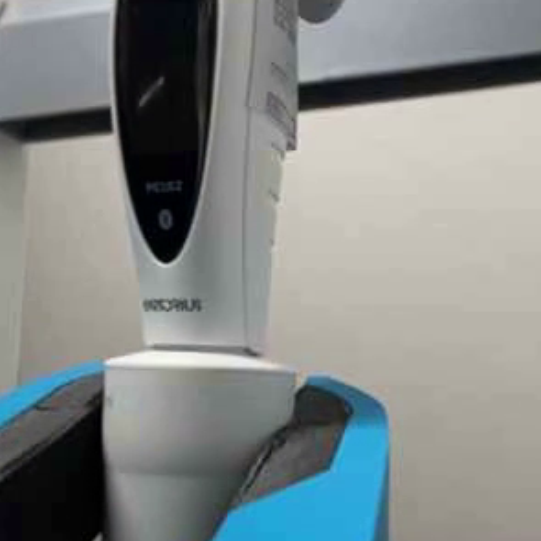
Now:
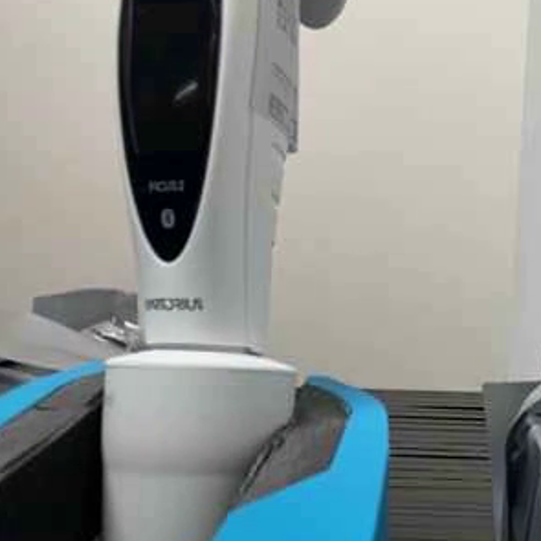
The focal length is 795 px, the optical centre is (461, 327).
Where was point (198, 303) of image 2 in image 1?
moved
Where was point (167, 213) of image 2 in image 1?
on the gripper
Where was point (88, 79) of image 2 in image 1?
hidden
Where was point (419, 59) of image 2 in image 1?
[504, 211]
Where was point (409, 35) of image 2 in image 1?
[493, 191]
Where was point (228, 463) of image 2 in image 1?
moved
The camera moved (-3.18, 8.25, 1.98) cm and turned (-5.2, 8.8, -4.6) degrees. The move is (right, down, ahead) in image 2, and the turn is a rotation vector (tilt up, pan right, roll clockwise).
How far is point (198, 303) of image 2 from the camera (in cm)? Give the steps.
Same point in image 1: it moved, so can't triangulate
Depth ~ 11.2 cm
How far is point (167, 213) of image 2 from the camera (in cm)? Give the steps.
Same point in image 1: it moves with the camera, so can't triangulate
Depth ~ 11.1 cm
